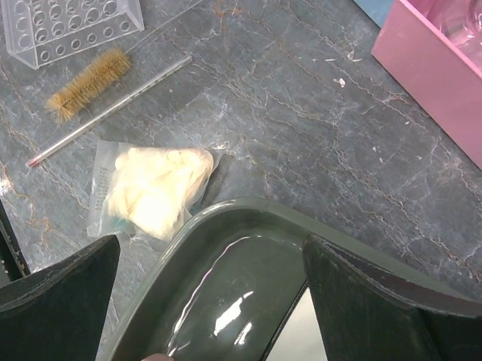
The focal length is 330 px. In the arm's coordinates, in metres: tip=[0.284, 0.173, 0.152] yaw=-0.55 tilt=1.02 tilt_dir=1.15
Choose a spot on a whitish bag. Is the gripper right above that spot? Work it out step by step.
Whitish bag: pixel (146, 187)
Spot straight below the gripper: (244, 245)
Gap right in the picture ≈ -0.081 m
Gap up in the picture ≈ 0.050 m
Picture right, in the arm's axes = (cos(yaw), sin(yaw)) = (cos(-0.55), sin(-0.55)) = (0.853, -0.523)
Picture up, in the arm's axes = (-sin(yaw), cos(yaw)) = (0.523, 0.853)
Move = gap right * picture right + gap up * picture up = -0.081 * (0.853, -0.523) + 0.050 * (0.523, 0.853) = (-0.043, 0.085) m
Target = tip + move = (0.284, 0.173) + (-0.043, 0.085) = (0.241, 0.258) m
Length of the move = sqrt((-0.043)^2 + 0.085^2) = 0.095 m
Lined up (within 0.02 m)? 0.095 >= 0.02, so no
